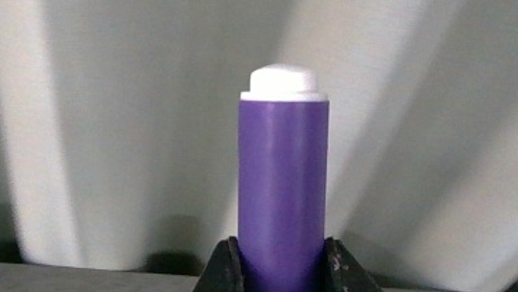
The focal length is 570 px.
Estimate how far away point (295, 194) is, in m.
0.089
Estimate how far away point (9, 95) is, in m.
0.278
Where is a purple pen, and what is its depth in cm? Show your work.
Location: (282, 107)
Opposite edges: (244, 270), (317, 272)
Size in pixels = √((317 − 244)² + (272 − 270)²) = 73 px
Actual size ≈ 1.2 cm
Depth = focal length × actual size ÷ size in pixels = 570 × 1.2 ÷ 73 = 9.4 cm
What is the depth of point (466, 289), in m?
0.434
